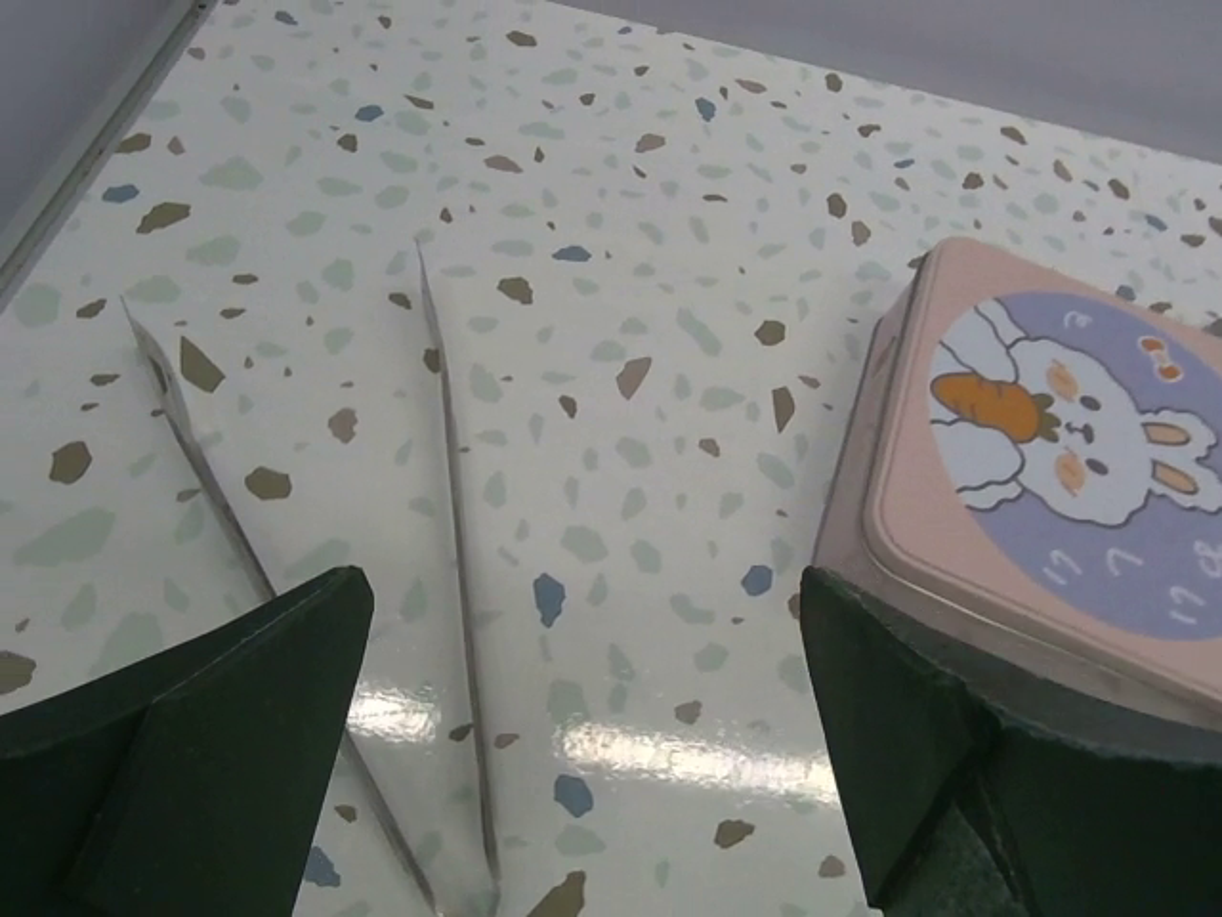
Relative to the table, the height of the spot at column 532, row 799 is 0.000 m.
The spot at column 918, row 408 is 0.059 m above the table.
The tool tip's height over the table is 0.147 m.
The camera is 0.289 m above the table.
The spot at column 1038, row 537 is 0.059 m above the table.
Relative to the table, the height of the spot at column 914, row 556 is 0.059 m.
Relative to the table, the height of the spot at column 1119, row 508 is 0.059 m.
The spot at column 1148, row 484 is 0.059 m above the table.
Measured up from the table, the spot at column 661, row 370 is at 0.000 m.
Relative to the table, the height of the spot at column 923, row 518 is 0.059 m.
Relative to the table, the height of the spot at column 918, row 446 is 0.059 m.
